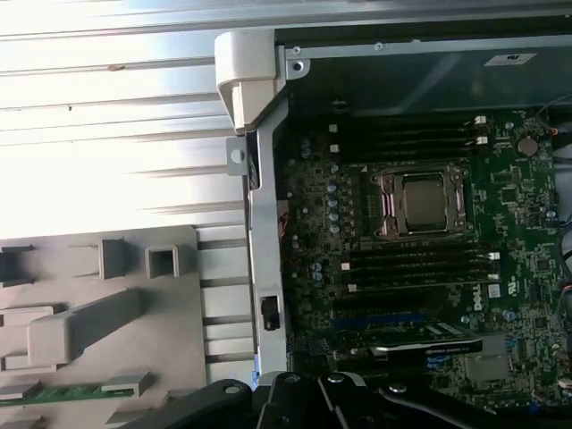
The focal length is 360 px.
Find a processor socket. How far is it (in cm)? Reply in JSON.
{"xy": [420, 201], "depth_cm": 35.5}
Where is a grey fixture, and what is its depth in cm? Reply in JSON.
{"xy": [117, 313], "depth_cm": 31.4}
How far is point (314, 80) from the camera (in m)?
0.259
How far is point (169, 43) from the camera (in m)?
0.380
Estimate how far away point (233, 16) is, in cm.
38.2
